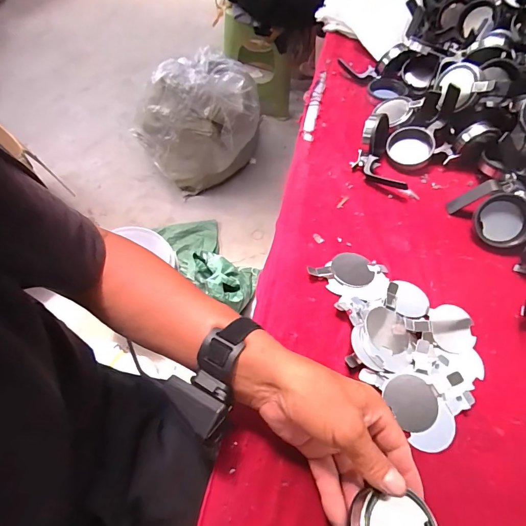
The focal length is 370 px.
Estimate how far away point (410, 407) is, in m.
0.38
